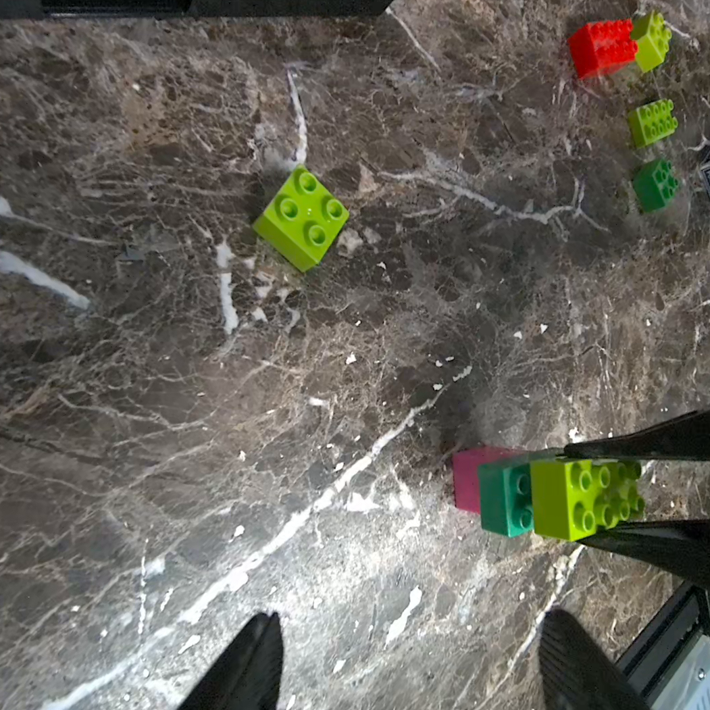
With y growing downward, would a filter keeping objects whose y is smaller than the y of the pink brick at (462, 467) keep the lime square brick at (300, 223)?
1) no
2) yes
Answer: 2
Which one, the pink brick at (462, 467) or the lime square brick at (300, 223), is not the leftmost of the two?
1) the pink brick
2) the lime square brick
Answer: 1
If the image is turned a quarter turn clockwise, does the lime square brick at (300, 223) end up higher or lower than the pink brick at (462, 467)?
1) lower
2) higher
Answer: 2
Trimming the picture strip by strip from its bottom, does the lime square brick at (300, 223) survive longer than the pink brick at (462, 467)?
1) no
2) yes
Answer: 2
